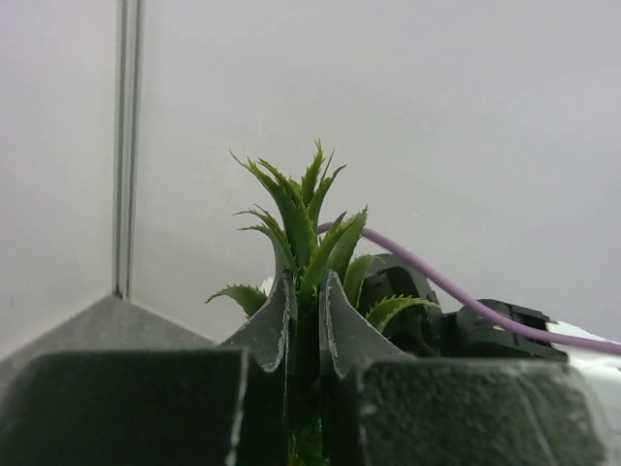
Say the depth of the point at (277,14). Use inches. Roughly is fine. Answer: Roughly 22 in.
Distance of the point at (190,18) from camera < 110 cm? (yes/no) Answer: Yes
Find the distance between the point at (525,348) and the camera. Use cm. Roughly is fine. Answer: Approximately 26 cm.
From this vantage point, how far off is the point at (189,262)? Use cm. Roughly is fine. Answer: I'd say 76 cm.
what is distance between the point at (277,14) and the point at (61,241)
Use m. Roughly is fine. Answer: Around 0.52 m, point to point.
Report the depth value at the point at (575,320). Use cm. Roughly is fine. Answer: About 57 cm from the camera.
